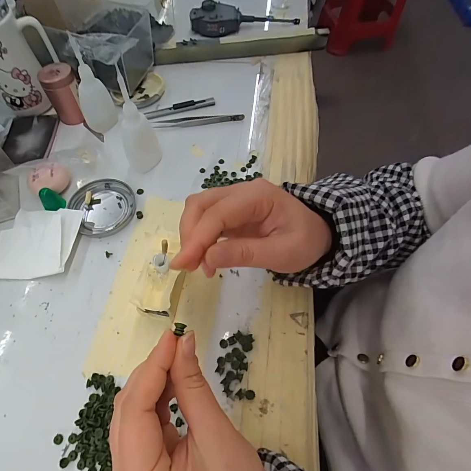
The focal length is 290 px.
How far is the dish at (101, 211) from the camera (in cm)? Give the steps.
Edges: (66, 207), (135, 207)
True size ≈ 8.2 cm
Size in pixels = 135 - 66 = 69 px
Depth = focal length * true size / size in pixels = 290 * 8.2 / 69 = 34.5 cm
